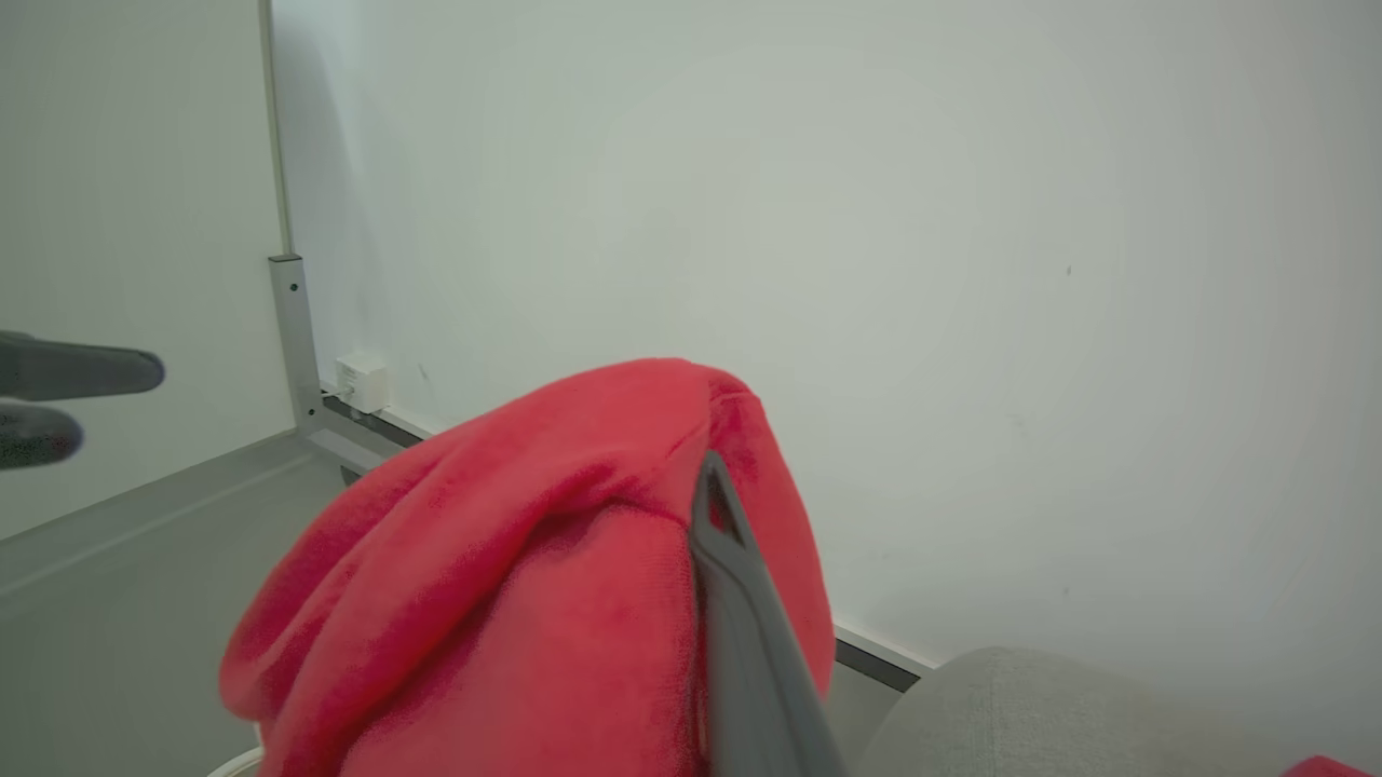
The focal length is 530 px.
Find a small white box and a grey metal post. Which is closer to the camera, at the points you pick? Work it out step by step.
Small white box: pixel (362, 383), depth ≈ 97.2 cm
Grey metal post: pixel (285, 323), depth ≈ 81.0 cm
Compare the depths: 81.0 < 97.2
Closer to the camera: grey metal post
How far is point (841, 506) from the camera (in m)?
0.70
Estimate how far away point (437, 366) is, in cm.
93.4
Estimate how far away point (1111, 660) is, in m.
0.61
